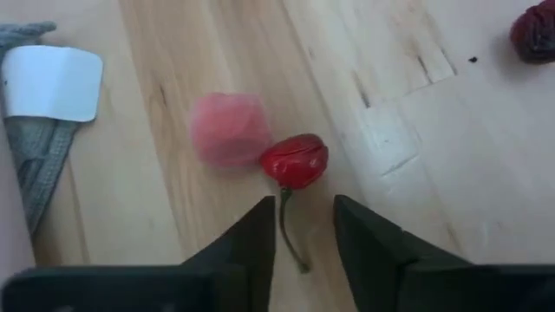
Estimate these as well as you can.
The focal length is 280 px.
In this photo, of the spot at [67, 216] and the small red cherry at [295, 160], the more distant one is the spot at [67, 216].
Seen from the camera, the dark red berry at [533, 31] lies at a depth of 9.7 cm.
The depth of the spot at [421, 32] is 11.7 cm.
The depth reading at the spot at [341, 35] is 12.2 cm.
